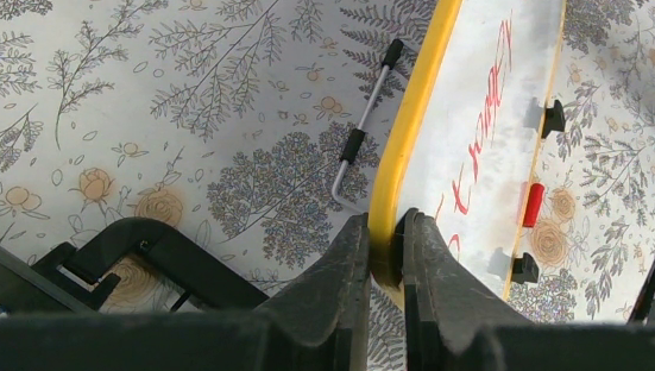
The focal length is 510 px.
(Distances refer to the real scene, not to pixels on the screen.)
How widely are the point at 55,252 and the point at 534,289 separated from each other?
0.338 meters

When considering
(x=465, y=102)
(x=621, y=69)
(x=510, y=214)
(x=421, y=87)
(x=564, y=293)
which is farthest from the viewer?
(x=621, y=69)

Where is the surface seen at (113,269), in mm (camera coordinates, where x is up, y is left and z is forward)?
(-48, 122, 317)

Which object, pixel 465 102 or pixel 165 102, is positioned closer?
pixel 465 102

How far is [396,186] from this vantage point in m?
0.128

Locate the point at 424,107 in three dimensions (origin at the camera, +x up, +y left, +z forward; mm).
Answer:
(21, -27, 136)

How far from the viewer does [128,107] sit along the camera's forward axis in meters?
0.346

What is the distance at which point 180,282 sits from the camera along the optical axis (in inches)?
12.16

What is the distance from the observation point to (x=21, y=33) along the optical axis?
33.7 cm

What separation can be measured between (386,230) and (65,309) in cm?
19.9

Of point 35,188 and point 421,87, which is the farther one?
point 35,188

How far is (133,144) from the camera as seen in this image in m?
0.341

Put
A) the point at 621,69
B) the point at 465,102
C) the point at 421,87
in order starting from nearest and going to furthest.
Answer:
1. the point at 421,87
2. the point at 465,102
3. the point at 621,69

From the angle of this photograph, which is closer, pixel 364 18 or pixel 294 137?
pixel 294 137

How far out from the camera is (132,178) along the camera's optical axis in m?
0.336

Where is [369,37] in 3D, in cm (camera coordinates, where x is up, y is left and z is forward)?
(12.2, -3.5, 41.6)

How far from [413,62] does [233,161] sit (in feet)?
0.565

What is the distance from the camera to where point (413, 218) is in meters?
0.130

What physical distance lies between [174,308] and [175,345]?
11.79 inches

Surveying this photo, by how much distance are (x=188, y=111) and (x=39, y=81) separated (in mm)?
86

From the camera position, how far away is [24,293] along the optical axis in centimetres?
26.0

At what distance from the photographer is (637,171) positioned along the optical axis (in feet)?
1.576
